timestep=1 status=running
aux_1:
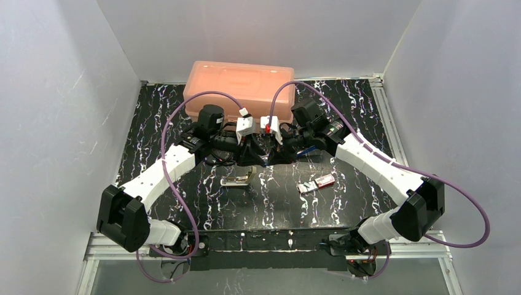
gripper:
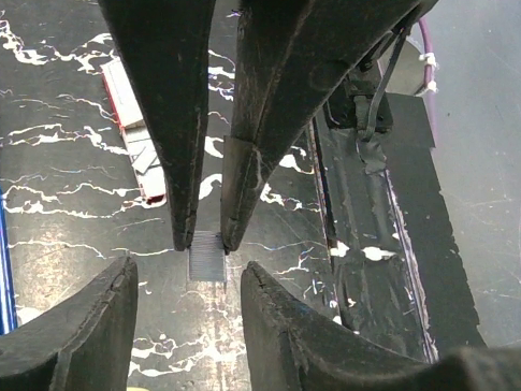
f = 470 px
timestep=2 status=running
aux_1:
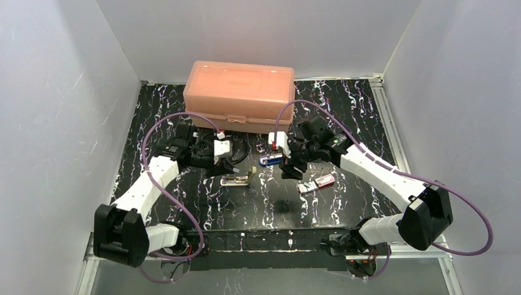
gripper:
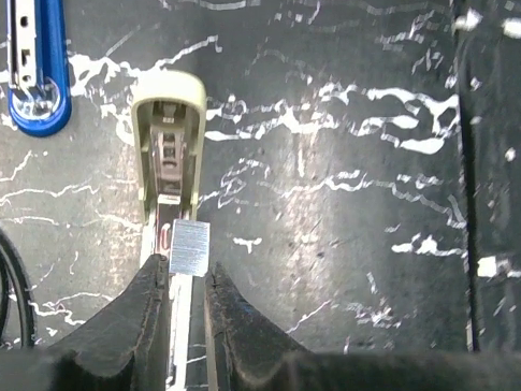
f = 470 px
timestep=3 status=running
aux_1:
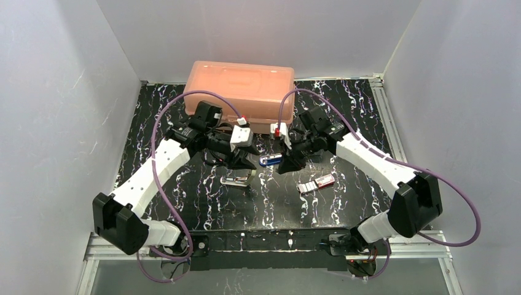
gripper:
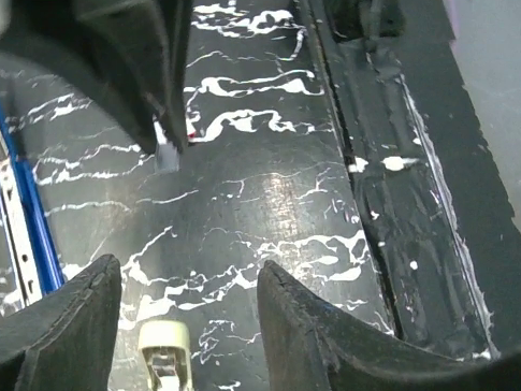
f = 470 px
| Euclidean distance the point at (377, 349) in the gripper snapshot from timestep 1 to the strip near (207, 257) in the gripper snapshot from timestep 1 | 0.09 m |
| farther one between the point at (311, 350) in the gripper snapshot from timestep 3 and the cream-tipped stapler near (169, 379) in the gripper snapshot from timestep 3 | the cream-tipped stapler near (169, 379) in the gripper snapshot from timestep 3 |
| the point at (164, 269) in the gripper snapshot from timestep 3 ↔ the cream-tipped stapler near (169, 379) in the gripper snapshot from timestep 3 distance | 0.10 m |
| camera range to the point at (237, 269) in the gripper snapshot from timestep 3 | 0.38 m |
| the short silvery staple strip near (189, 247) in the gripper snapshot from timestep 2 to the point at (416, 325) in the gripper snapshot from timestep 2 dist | 0.18 m |
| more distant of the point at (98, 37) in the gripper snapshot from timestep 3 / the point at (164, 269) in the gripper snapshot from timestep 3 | the point at (164, 269) in the gripper snapshot from timestep 3 |
